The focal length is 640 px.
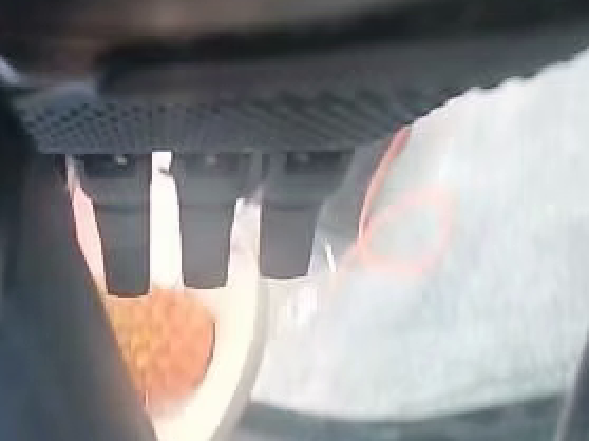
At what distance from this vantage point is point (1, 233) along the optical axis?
50 mm

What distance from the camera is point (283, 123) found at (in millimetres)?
74

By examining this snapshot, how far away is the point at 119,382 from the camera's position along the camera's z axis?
0.214ft

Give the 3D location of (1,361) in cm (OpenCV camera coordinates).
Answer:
(-2.5, 1.2, 4.9)

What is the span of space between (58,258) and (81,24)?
0.067 feet

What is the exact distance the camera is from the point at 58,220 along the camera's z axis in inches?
2.30

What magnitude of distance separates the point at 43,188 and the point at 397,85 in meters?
0.033

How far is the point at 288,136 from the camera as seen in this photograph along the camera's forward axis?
78 millimetres

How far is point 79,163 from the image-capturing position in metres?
0.102

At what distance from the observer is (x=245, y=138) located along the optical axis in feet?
0.256

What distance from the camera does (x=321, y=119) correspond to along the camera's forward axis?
0.240 ft

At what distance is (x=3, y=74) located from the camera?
53 mm

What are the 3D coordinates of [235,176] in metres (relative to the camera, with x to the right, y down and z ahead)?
(-0.010, -0.007, 0.110)

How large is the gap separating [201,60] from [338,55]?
0.011 meters

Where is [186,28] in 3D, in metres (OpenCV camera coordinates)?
(-0.009, -0.015, 0.052)
